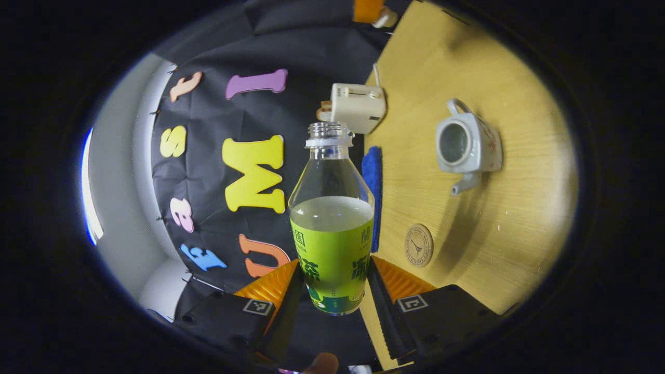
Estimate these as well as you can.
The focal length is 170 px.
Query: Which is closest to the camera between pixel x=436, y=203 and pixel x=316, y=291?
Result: Pixel x=316, y=291.
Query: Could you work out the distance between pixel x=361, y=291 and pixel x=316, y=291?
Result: 43 millimetres.
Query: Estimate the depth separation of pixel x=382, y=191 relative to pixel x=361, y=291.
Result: 317 millimetres.
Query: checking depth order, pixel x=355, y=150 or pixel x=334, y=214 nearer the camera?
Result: Pixel x=334, y=214.
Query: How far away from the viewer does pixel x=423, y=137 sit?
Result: 254 millimetres.
